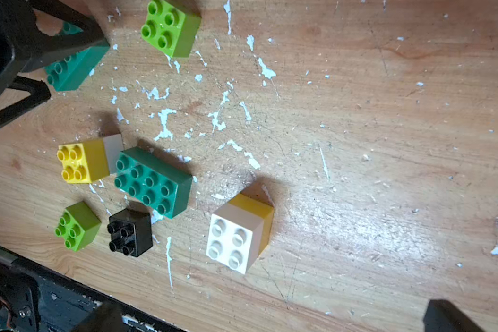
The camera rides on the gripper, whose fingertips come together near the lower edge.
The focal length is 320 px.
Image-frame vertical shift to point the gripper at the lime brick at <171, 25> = Up
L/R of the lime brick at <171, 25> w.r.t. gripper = Left
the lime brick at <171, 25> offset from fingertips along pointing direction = 16.8 cm
